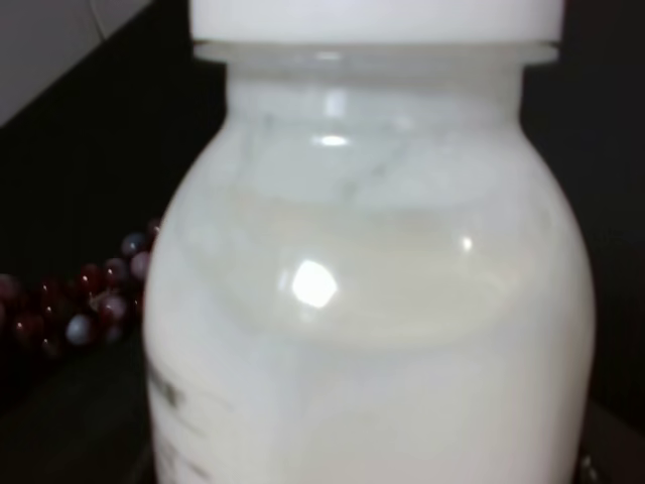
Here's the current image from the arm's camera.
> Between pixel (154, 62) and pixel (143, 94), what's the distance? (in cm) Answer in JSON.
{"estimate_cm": 3.8}
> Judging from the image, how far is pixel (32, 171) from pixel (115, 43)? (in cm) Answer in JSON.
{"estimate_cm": 14.7}
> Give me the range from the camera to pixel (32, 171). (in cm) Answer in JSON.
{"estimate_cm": 47.0}
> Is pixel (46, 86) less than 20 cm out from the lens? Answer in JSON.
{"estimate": false}
